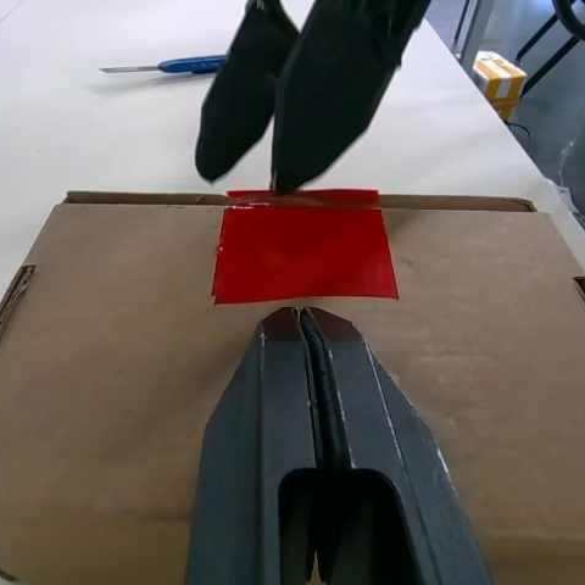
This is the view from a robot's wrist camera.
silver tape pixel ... no silver tape in view
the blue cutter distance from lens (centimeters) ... 38.6
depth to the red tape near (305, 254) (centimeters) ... 12.1
